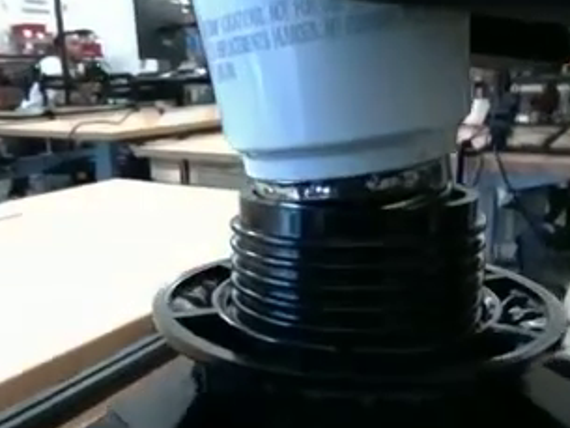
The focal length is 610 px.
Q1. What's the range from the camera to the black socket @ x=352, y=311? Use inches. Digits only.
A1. 2.9

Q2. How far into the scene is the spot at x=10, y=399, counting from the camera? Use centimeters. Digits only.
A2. 53.1

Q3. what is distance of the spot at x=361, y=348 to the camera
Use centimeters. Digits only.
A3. 7.4

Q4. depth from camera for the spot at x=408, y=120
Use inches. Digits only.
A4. 2.8

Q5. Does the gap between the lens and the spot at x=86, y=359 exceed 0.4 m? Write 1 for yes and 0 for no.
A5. 1

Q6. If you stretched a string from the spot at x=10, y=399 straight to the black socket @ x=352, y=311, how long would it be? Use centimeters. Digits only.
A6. 54.5

